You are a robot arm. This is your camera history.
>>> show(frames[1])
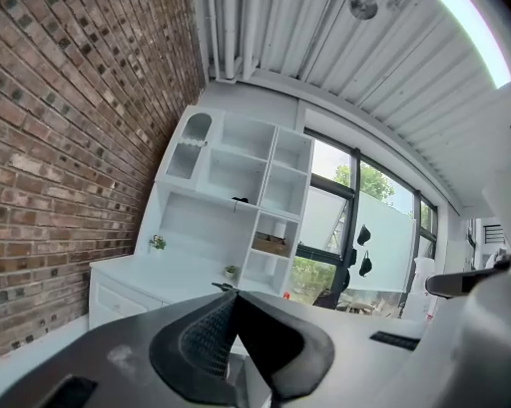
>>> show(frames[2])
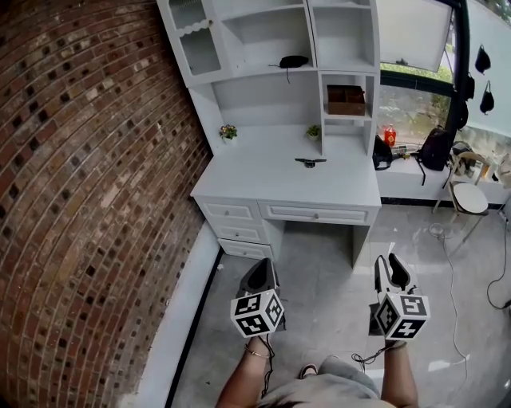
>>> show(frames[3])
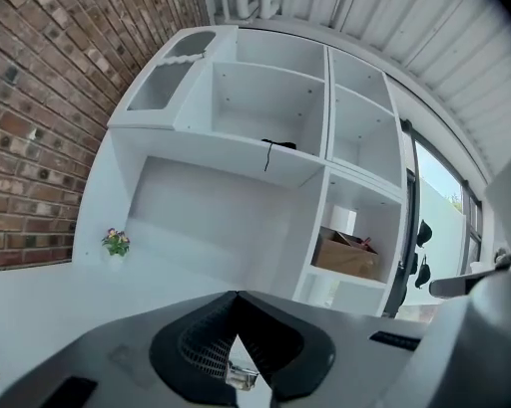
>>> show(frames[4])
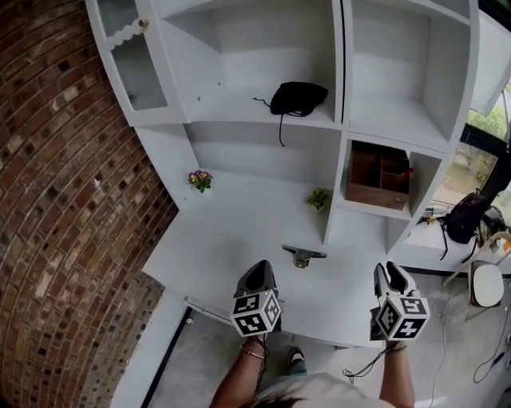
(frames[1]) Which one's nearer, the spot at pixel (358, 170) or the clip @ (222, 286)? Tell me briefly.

The clip @ (222, 286) is the nearer one.

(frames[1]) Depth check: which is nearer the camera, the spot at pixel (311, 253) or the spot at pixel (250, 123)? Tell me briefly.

The spot at pixel (250, 123) is nearer the lens.

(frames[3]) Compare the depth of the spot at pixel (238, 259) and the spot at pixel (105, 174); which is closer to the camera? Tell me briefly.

The spot at pixel (105, 174), by the look of it.

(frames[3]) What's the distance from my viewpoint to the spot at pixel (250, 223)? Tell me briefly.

Approximately 63.8 cm.

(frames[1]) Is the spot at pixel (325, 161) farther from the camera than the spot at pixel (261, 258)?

Yes

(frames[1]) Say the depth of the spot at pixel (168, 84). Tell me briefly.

The spot at pixel (168, 84) sits about 81.0 cm away.

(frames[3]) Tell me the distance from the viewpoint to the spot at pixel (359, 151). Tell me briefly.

64.0 cm.

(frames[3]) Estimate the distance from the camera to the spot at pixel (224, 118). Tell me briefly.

The camera is 64.3 cm from the spot at pixel (224, 118).

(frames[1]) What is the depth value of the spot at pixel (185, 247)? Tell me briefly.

I'd estimate 108.6 cm.

